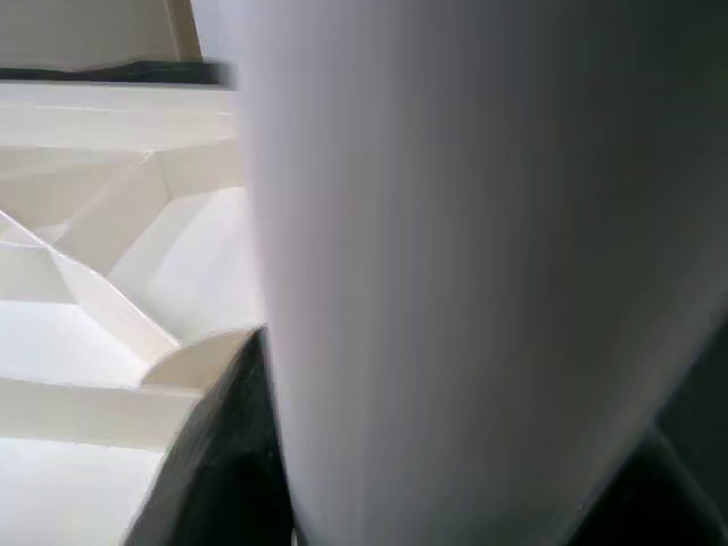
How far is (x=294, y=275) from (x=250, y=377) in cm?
1.8

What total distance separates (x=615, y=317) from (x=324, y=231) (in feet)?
0.11

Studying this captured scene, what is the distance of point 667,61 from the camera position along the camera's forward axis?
0.128 feet

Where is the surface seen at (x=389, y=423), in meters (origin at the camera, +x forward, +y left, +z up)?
(0.059, -0.003, -0.020)

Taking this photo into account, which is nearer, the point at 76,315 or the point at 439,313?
the point at 439,313

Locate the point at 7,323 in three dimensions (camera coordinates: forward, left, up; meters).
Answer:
(0.203, 0.158, -0.025)

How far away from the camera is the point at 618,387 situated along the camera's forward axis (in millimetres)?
55

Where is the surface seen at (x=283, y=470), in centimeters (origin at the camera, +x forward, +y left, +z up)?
(6.5, 1.1, -2.9)

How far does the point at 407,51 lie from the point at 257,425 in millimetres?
50

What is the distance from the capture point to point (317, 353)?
0.199 feet

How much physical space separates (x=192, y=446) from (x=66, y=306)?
7.67 inches

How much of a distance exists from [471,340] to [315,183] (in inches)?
0.97

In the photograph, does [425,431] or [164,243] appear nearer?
[425,431]

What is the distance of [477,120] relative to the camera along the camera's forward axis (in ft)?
0.14

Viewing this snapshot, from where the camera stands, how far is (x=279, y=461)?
64 mm

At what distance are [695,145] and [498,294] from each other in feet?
0.07

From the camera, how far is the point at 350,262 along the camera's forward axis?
0.05 meters

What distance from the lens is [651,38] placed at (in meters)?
0.04

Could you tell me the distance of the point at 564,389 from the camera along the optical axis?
5.4 centimetres

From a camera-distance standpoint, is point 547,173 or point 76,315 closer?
point 547,173

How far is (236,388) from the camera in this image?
0.07 meters
